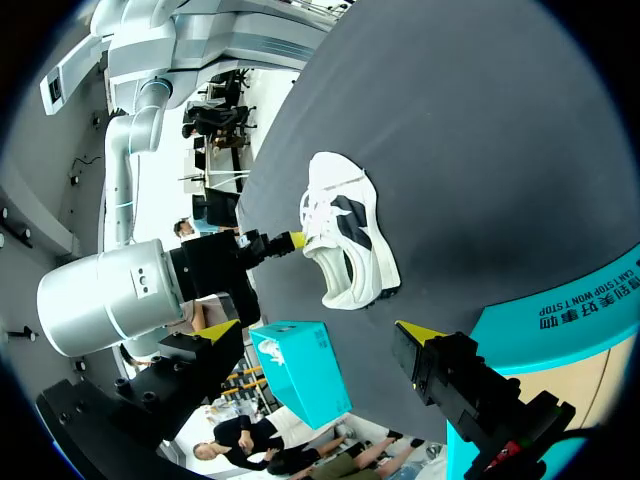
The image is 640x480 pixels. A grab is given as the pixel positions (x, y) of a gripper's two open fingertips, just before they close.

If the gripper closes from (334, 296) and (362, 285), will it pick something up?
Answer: No

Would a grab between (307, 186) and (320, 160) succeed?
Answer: No

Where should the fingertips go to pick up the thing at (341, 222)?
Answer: [[287, 227], [293, 260]]

